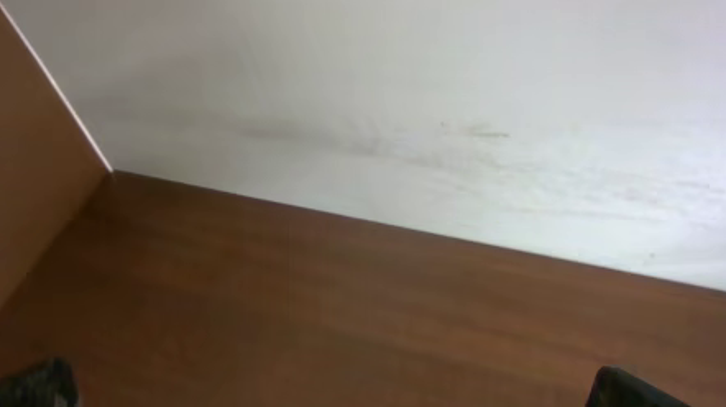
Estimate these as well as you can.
<question>The surface at (278,117) or the surface at (192,168), which one's closer? Tell me briefly.</question>
<answer>That would be the surface at (278,117).</answer>
<question>Depth estimate for the surface at (130,115), please. Report lengths in millimeters. Tell me briefly.</question>
<answer>Maybe 658 mm.</answer>
<question>How far does the surface at (422,58) lie from the point of view of this shot in millimeters? Tell me briefly.</question>
<answer>The camera is 464 mm from the surface at (422,58).</answer>
<question>The surface at (2,338) — depth in millimeters? Tell me briefly.</question>
<answer>Roughly 600 mm from the viewpoint.</answer>
<question>Quick one: depth of the surface at (78,56) in millimeters? Tell me briefly.</question>
<answer>Somewhere near 599 mm.</answer>
<question>The surface at (109,63) is how far from the camera in millimeters? Tell me briefly.</question>
<answer>Somewhere near 593 mm.</answer>
<question>The surface at (278,117) from the surface at (2,338), distance in millimeters? Tell me briefly.</question>
<answer>approx 413 mm</answer>
<question>How far is it from the surface at (78,56) over to the surface at (422,58) in millimeters? Tell me briefly.</question>
<answer>406 mm</answer>
